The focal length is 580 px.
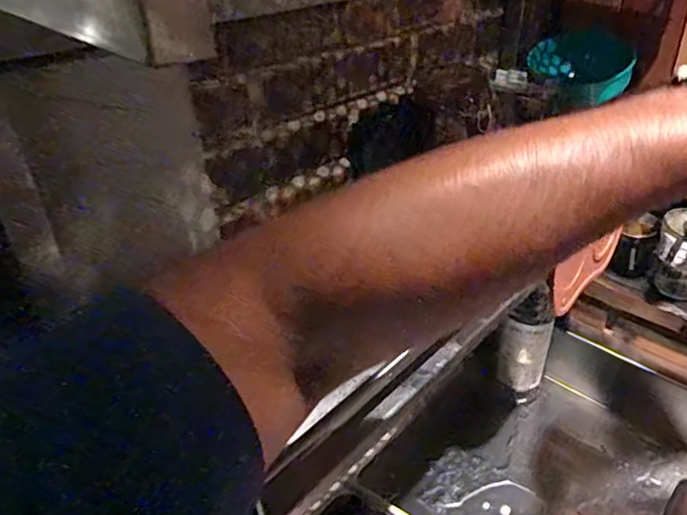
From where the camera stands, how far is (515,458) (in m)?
0.833

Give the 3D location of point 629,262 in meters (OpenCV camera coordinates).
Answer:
(0.414, 0.007, 0.785)

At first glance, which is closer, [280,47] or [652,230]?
[280,47]

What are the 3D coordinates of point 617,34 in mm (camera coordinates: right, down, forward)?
(405, -331, 803)

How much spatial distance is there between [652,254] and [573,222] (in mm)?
639

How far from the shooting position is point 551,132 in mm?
243

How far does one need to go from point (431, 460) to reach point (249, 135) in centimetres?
54.5

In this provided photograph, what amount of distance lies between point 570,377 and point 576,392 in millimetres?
25

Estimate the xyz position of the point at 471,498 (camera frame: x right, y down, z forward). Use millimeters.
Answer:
(181, 336, 795)

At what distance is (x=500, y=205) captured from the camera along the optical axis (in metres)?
0.227

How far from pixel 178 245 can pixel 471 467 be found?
0.529 m

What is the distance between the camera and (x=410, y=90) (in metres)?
0.712

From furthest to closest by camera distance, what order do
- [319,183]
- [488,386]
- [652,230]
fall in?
[488,386] → [652,230] → [319,183]

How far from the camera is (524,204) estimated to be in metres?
0.228

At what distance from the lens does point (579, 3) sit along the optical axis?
2.560ft

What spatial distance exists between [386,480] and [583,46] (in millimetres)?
699

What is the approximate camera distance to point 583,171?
230mm

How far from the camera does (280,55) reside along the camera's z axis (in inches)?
21.68

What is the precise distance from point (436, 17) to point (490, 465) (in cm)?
61.8

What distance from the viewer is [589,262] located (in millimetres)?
643

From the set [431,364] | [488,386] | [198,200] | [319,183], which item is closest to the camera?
[431,364]

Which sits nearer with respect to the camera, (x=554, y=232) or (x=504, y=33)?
(x=554, y=232)
